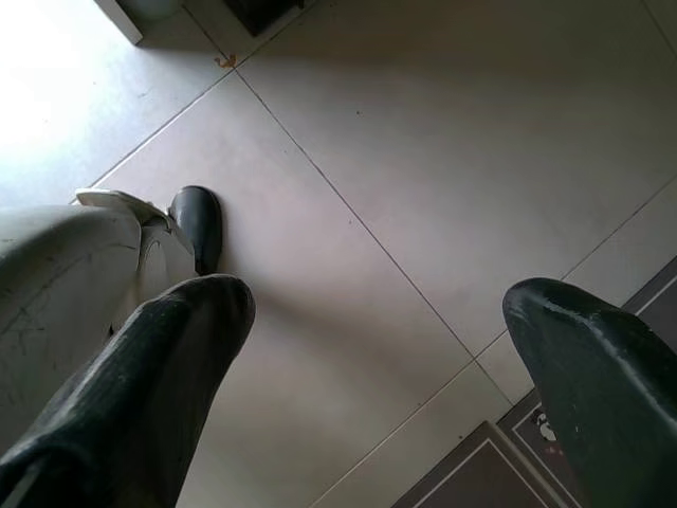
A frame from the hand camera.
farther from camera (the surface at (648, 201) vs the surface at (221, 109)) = the surface at (648, 201)
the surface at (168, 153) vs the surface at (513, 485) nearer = the surface at (168, 153)
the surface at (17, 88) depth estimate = 22.5 in
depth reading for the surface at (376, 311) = 26.1 in
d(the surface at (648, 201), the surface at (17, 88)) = 39.0 in
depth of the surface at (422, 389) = 27.1 in
